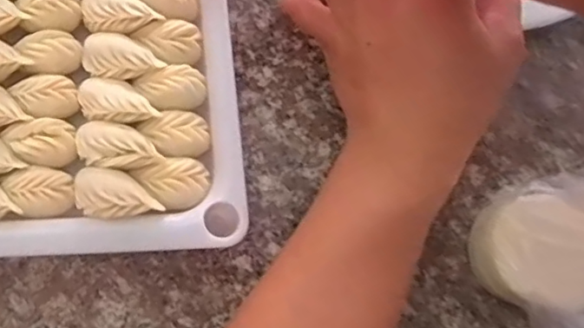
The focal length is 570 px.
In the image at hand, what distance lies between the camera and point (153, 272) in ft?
1.125

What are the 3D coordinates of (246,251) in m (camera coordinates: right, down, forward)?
(-0.030, 0.053, 0.358)

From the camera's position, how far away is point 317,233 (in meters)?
0.313

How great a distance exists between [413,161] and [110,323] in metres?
0.193

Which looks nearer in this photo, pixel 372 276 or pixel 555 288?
pixel 372 276

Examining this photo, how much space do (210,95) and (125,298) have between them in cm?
13.2

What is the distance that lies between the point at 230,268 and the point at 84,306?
0.297ft

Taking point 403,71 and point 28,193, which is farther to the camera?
point 403,71

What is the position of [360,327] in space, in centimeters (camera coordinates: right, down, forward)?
(2.9, 7.9, 30.4)

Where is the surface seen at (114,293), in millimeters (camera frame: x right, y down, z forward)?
(-106, 78, 336)

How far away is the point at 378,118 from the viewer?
0.332 m

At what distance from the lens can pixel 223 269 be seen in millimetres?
353

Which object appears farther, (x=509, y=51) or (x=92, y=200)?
(x=509, y=51)

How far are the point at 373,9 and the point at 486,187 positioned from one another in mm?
140

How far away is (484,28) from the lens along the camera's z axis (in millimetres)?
331

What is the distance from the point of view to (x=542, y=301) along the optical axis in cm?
35.4

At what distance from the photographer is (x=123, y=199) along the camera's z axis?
0.298 m

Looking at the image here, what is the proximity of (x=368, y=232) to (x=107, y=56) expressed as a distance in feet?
0.560

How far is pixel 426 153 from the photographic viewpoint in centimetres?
33.0

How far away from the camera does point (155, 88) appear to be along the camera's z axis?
0.322 meters

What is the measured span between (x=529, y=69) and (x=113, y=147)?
280 mm
